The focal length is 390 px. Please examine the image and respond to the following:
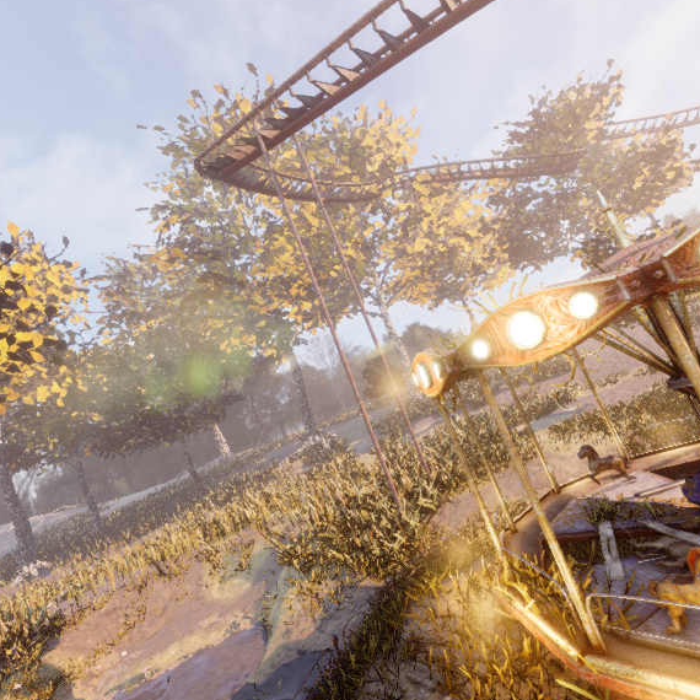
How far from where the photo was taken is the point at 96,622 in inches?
573

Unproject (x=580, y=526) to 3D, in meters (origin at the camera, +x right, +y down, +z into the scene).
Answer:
(4.33, 3.33, 7.47)

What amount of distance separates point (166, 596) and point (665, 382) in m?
21.9

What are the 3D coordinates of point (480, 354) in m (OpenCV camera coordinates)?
(1.44, 0.05, 4.38)

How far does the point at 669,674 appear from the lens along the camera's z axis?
3666 mm

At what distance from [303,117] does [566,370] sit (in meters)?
22.8

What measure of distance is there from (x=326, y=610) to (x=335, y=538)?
2.29m

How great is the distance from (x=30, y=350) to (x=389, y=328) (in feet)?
105

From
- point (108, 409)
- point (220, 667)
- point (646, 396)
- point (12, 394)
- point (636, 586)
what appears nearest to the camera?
point (636, 586)

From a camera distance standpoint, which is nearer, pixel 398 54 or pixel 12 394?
pixel 398 54

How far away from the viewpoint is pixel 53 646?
13.1m

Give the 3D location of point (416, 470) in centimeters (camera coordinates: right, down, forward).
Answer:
(266, 484, 1572)

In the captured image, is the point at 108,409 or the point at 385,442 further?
the point at 108,409

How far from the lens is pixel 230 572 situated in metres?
16.3

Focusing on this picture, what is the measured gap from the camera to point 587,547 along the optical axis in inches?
285

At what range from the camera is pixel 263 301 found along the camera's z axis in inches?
1627

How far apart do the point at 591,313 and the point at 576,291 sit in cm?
24

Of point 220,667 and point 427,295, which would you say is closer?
point 220,667

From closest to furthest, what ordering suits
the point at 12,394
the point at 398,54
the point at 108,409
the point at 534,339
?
the point at 534,339 < the point at 398,54 < the point at 12,394 < the point at 108,409

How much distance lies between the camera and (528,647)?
221 inches

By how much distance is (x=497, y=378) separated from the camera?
36322 mm

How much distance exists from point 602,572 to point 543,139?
3394 centimetres

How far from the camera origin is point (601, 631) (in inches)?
183
